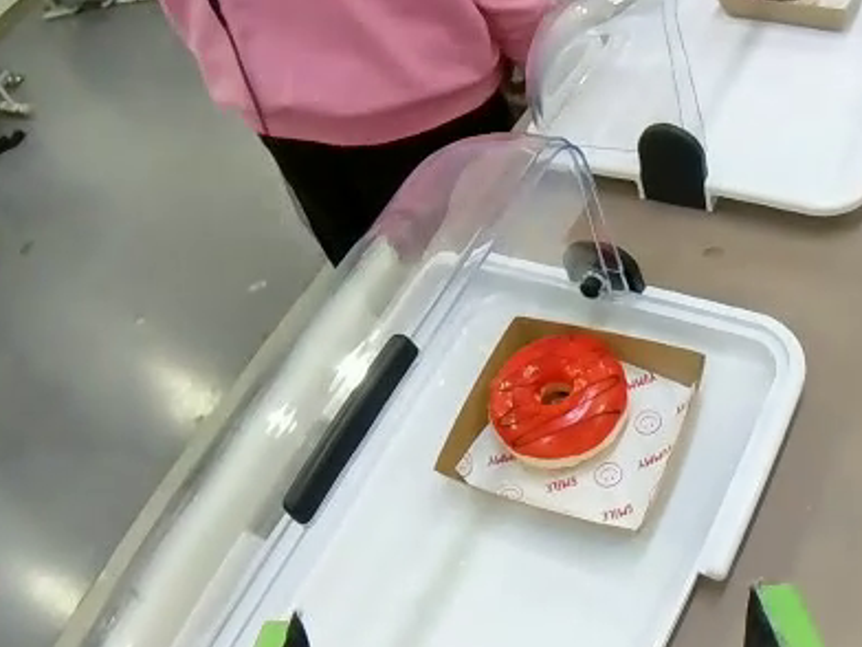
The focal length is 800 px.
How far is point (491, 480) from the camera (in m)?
0.51
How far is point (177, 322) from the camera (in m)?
2.17
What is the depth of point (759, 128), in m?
0.64
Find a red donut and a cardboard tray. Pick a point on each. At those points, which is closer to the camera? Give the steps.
Red donut: pixel (559, 397), depth ≈ 51.7 cm
Cardboard tray: pixel (819, 12), depth ≈ 68.0 cm
Comparison: 51.7 < 68.0
Closer to the camera: red donut
